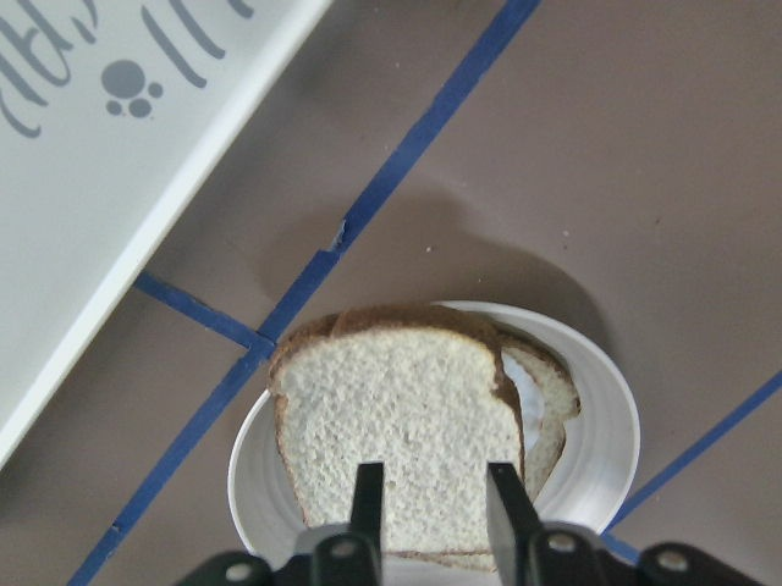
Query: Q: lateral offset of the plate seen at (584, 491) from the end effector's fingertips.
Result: Roughly 0.090 m right.
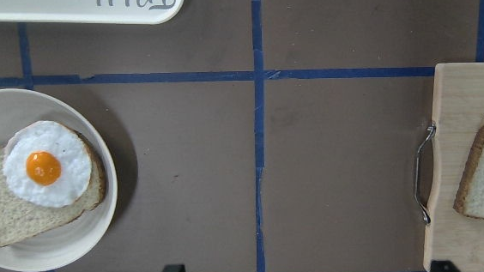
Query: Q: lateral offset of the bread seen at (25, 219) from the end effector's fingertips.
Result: Roughly 0.285 m left.
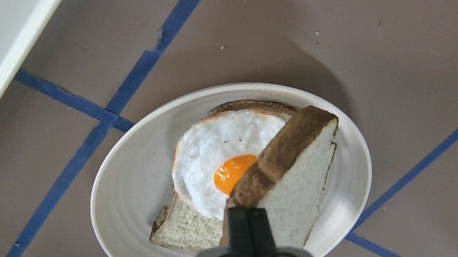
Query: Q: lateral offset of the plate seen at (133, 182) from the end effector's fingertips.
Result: Roughly 0.071 m left.
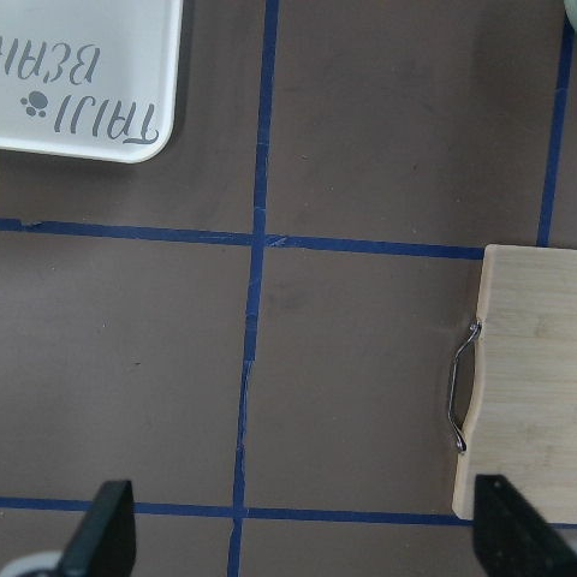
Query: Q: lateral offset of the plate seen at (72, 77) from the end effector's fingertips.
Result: Roughly 0.156 m left.
